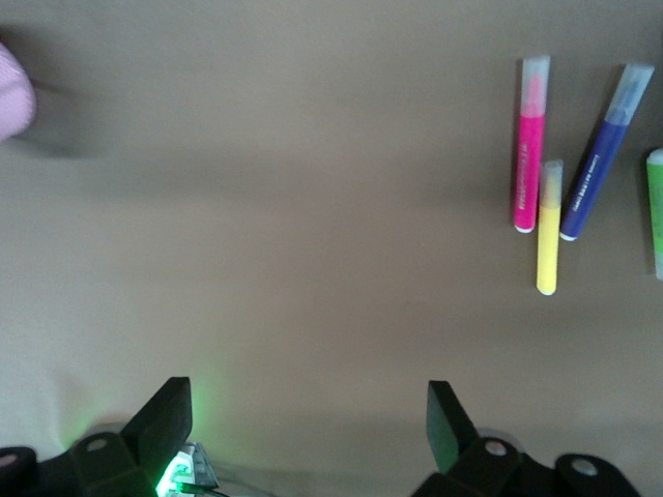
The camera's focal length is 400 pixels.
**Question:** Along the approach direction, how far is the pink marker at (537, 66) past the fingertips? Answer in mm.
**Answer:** 103 millimeters

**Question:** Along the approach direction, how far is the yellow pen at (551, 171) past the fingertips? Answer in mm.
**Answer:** 137 millimeters

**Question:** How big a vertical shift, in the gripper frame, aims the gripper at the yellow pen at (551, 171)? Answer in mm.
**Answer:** up: 110 millimeters

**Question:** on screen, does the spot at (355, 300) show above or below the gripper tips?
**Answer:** above

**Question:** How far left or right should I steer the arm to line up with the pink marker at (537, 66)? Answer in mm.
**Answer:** right: 138 millimeters

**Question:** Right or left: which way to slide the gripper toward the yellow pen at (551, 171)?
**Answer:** right

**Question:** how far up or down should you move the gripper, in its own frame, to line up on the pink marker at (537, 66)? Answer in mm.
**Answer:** up: 171 millimeters

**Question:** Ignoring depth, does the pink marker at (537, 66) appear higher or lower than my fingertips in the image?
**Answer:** higher

